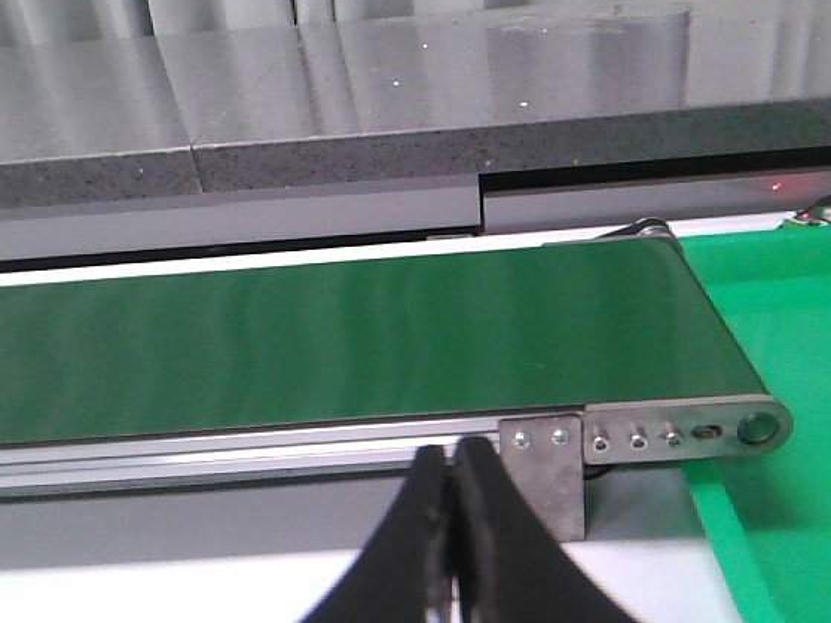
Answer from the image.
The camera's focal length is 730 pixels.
Tell me which way, left or right, the TCP should go for the green tray at column 822, row 402. Answer in a sentence.
Measured against the claw, the green tray at column 822, row 402 lies right.
Along the approach axis only, how far from the fingertips to the green tray at column 822, row 402 in cm? Answer in a sentence.
In the gripper's forward direction, the gap from the tips to the green tray at column 822, row 402 measures 24.6cm.
